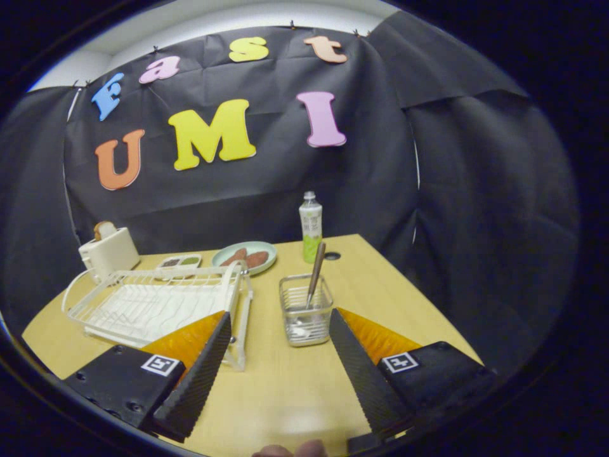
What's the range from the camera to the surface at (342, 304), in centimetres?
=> 37.7 cm.
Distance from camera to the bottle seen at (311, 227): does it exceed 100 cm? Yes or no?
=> No.
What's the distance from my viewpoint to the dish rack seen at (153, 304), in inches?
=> 14.1 in.
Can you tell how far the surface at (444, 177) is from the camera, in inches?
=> 26.1 in.
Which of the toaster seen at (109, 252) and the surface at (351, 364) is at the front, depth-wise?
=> The surface at (351, 364).
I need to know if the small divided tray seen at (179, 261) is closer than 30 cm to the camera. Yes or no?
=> No.
